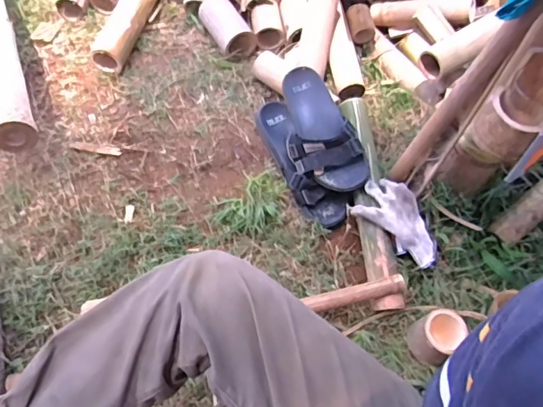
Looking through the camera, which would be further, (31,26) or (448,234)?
(31,26)

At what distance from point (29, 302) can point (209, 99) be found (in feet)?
1.676

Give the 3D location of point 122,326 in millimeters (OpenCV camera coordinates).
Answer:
(-162, 134, 548)

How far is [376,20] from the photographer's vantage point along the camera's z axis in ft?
3.703

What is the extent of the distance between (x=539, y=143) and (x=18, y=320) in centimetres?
84.5

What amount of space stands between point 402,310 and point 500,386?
64.5cm

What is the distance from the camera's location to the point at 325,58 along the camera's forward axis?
41.29 inches

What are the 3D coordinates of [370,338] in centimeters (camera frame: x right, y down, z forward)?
(17.2, 23.3, 85.3)

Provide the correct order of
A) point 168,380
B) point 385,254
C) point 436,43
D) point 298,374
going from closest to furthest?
point 298,374 → point 168,380 → point 385,254 → point 436,43

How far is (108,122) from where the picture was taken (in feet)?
3.252

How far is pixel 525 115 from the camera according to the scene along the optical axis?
665 millimetres

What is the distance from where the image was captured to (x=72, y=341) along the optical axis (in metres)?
0.568

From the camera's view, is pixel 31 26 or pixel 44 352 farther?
pixel 31 26

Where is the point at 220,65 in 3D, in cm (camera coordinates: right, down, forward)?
(-11.2, -30.5, 109.1)

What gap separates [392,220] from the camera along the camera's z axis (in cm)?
86.6

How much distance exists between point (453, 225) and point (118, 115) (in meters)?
0.692

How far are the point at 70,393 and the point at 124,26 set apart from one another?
792mm

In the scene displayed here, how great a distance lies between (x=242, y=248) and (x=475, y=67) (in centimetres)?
48.9

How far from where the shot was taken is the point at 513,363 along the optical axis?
228 mm

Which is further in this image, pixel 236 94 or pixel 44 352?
pixel 236 94

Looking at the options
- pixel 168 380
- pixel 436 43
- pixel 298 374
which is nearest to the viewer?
pixel 298 374

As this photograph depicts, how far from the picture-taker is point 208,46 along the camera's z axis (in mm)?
1123

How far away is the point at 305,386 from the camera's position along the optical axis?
19.52 inches
